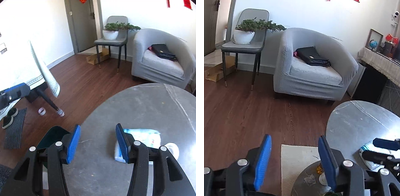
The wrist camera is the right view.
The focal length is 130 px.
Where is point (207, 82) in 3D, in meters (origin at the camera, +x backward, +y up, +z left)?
(-1.152, 0.191, 1.044)

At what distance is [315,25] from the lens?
4.522 ft

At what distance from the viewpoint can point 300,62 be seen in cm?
115.9

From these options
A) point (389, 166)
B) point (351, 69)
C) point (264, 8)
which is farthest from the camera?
point (264, 8)

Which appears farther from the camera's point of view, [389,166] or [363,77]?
[363,77]

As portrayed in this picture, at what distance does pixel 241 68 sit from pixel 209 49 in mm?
1172

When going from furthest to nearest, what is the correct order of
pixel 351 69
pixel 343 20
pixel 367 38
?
pixel 367 38 > pixel 343 20 > pixel 351 69

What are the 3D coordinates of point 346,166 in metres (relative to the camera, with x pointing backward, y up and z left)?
(-0.070, -0.043, -0.029)

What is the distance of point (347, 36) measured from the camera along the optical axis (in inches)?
58.02

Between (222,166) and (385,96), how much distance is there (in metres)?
1.961

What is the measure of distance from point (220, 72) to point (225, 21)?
1.725 m

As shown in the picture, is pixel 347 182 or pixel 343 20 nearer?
pixel 347 182

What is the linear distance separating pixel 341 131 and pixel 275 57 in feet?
4.683

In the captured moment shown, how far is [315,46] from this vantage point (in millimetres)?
1406

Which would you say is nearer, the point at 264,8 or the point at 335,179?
the point at 335,179

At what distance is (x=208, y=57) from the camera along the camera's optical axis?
5.643ft

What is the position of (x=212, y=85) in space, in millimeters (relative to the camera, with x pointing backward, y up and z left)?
(-1129, 149, 948)

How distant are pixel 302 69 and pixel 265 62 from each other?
72.2 cm

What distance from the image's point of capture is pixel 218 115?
0.845 meters

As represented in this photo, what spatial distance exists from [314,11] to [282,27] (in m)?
0.455

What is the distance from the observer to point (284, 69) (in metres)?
0.988

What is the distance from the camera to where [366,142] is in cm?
27.2

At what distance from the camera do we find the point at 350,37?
1.487m
